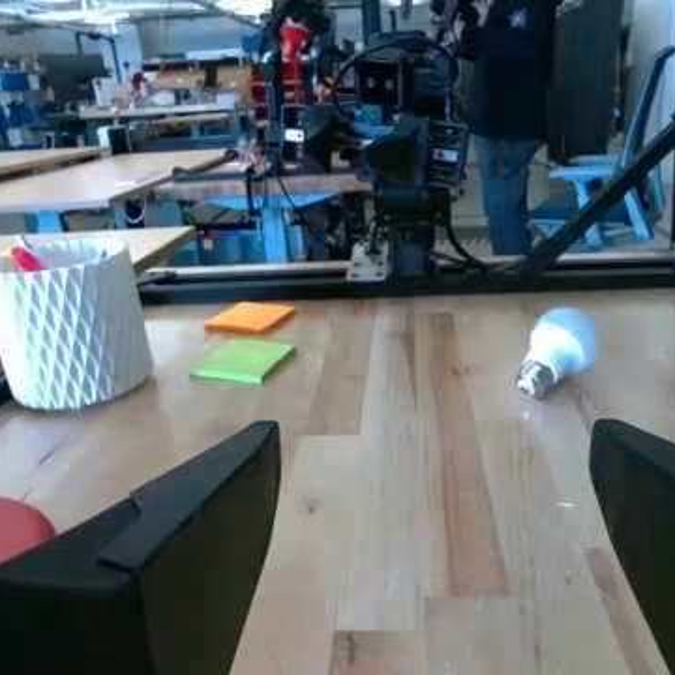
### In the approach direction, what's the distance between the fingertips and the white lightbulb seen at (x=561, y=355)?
36.1 cm

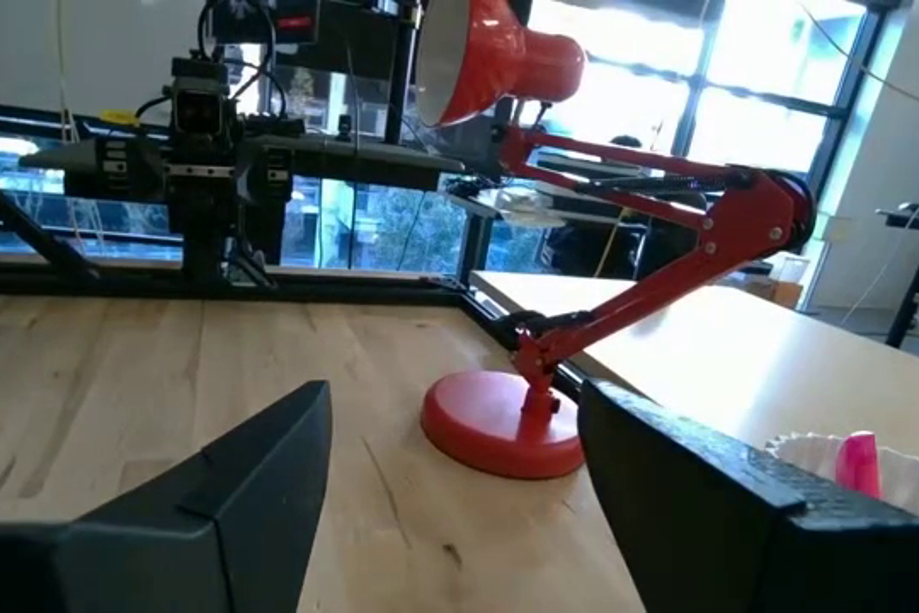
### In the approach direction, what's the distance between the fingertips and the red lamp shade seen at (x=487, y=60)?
37.0 cm

